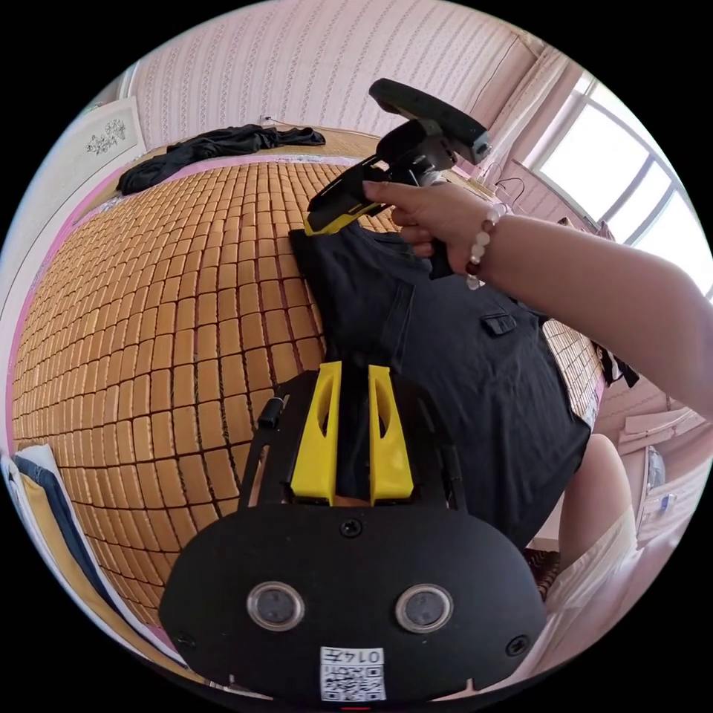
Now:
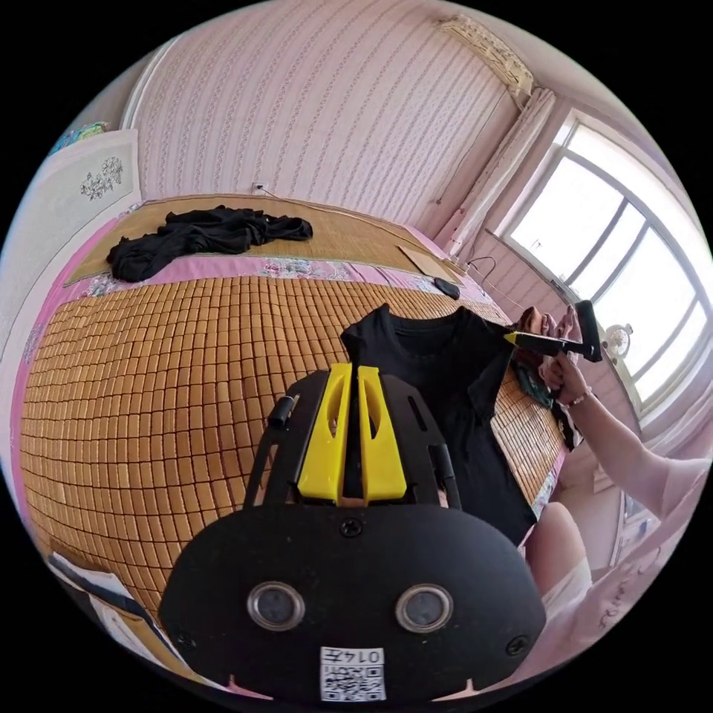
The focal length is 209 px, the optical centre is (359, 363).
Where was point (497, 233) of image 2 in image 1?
[525, 164]
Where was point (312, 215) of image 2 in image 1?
[324, 132]
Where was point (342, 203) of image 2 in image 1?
[357, 127]
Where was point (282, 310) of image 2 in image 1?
[292, 179]
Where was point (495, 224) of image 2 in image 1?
[523, 156]
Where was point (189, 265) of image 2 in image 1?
[197, 167]
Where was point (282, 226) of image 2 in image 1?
[293, 134]
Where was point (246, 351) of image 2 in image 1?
[250, 201]
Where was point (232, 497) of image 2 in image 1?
[199, 317]
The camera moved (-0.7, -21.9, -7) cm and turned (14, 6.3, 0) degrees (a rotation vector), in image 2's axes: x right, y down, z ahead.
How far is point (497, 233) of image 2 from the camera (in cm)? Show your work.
In image 1: (525, 164)
Lens distortion: too large to triangulate
Depth ≈ 175.3 cm
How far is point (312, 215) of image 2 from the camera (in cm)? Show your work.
In image 1: (324, 132)
Lens distortion: too large to triangulate
Depth ≈ 116.8 cm
